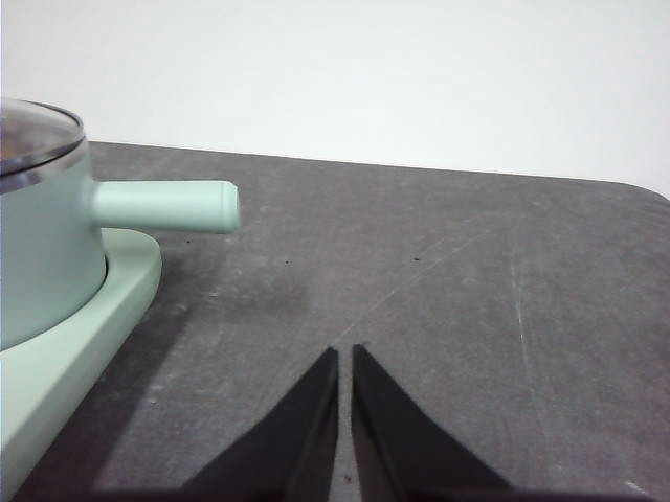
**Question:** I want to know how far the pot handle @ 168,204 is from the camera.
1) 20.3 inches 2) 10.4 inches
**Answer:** 2) 10.4 inches

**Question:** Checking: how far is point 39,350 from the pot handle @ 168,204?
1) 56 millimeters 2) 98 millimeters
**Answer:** 2) 98 millimeters

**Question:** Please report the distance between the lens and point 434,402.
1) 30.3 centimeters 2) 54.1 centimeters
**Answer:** 1) 30.3 centimeters

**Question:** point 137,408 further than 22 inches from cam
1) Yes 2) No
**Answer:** 2) No

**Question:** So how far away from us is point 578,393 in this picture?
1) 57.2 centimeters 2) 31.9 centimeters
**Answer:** 2) 31.9 centimeters

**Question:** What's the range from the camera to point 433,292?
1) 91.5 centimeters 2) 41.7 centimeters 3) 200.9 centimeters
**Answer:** 2) 41.7 centimeters

